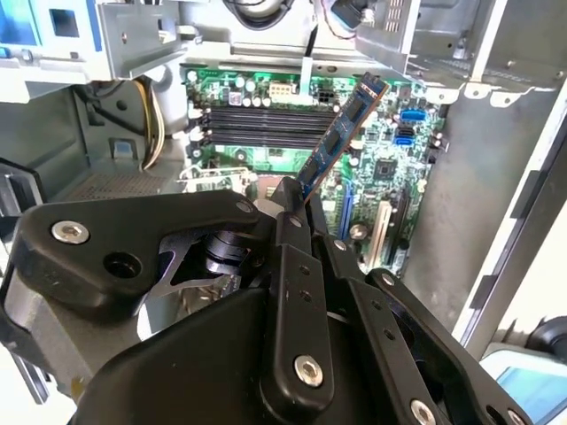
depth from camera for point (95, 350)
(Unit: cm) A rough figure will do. 6
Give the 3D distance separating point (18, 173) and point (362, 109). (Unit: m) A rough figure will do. 0.20
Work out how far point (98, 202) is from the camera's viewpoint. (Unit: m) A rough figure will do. 0.08
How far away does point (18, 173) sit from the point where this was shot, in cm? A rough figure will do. 21
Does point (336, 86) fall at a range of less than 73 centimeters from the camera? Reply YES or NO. YES
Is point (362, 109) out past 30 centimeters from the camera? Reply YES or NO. NO
